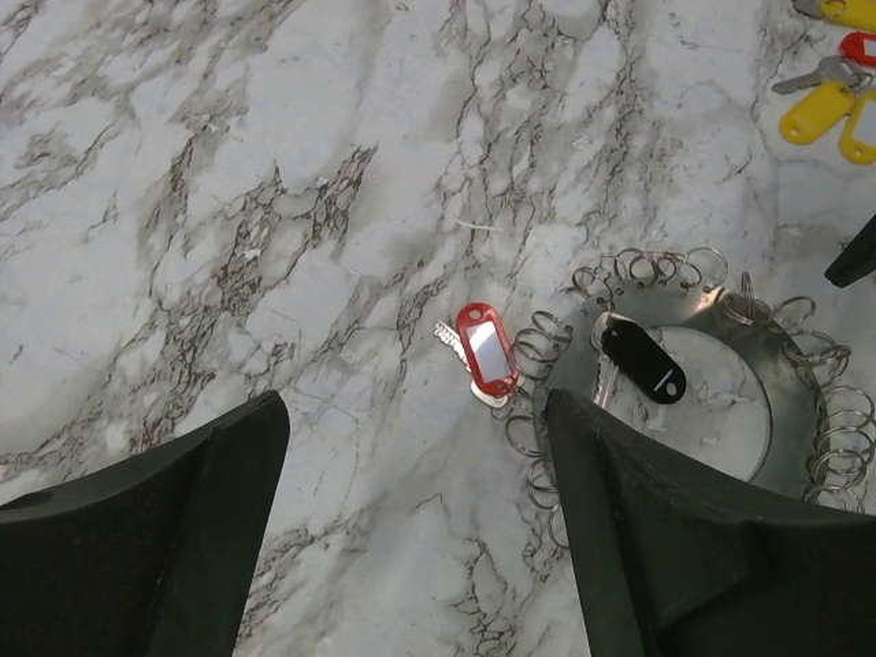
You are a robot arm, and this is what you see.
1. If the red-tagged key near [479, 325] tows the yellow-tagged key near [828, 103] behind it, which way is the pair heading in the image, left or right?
Left.
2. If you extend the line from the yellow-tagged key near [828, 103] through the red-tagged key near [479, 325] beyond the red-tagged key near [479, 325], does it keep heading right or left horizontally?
Left.
